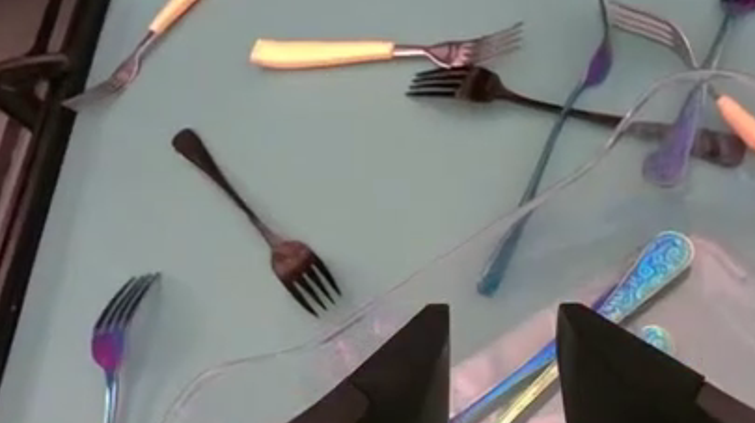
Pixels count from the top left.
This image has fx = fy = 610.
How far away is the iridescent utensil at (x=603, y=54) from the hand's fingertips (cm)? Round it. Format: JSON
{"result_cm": 30}
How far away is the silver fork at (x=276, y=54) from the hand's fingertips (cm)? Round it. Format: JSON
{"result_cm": 37}
